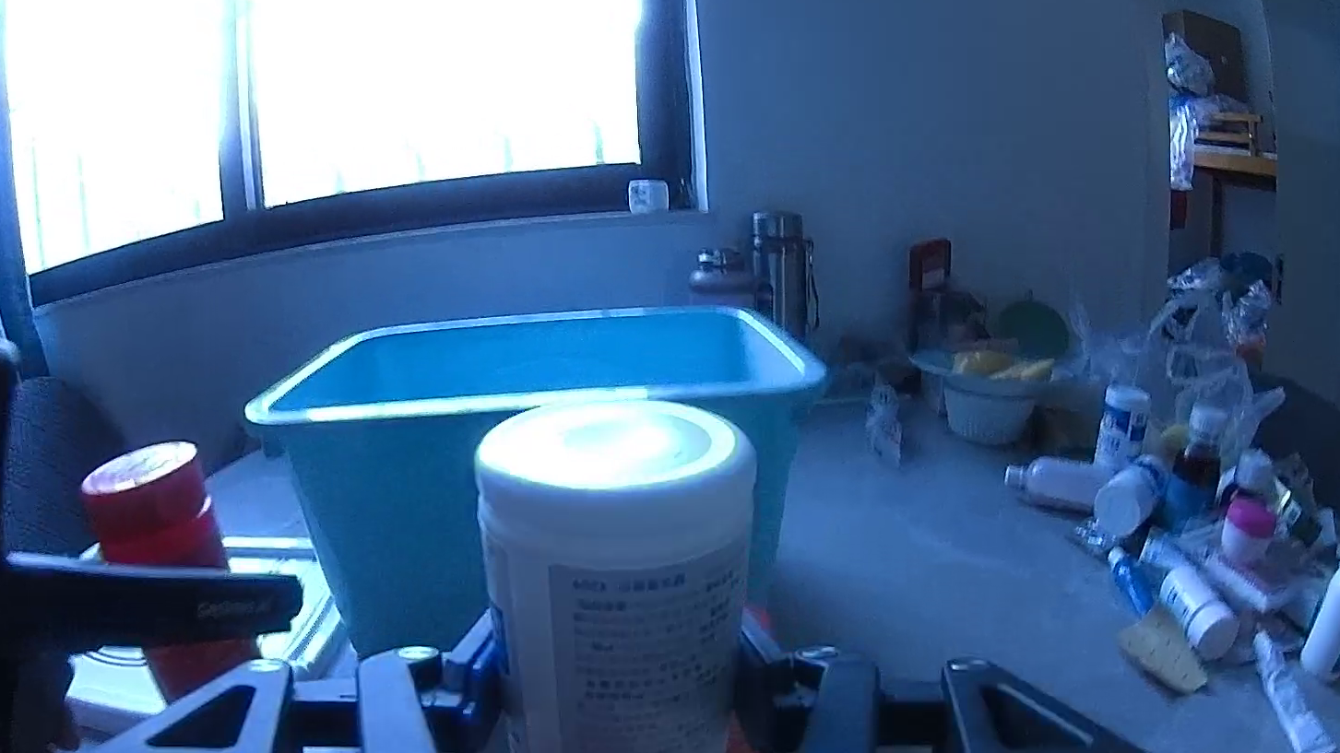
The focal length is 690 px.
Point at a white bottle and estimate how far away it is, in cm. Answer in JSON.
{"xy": [620, 579], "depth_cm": 8.6}
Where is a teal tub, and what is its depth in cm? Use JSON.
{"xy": [408, 468], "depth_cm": 33.1}
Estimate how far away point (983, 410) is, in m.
0.655
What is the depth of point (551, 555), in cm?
8.7
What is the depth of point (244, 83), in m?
0.859
